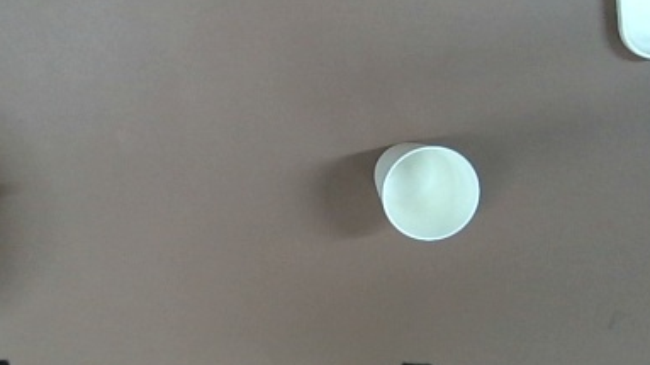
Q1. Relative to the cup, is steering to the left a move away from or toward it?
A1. Away from.

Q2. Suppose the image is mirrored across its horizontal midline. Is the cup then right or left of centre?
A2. Right.

